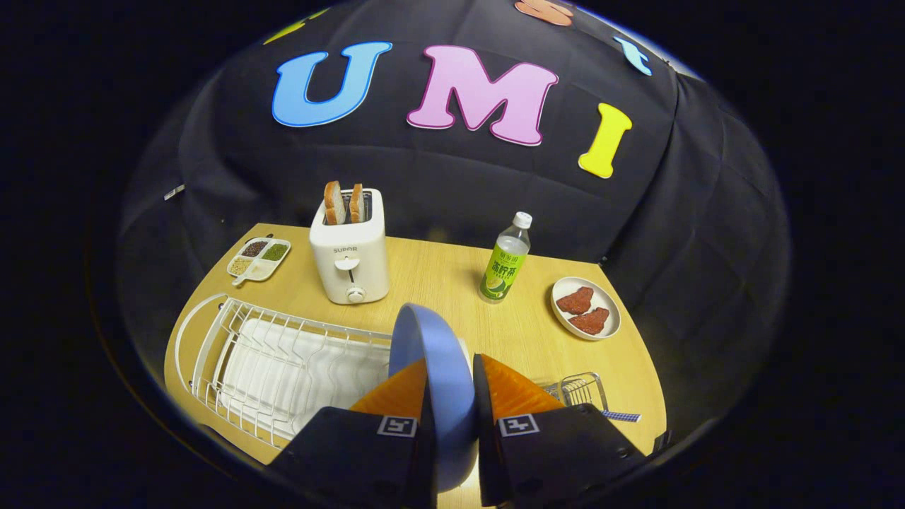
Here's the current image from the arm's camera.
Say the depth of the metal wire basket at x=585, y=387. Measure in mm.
312 mm
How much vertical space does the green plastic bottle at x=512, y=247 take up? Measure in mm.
202 mm
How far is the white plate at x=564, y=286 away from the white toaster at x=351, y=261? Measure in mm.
461 mm
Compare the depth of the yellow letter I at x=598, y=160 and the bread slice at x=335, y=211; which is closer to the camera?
the bread slice
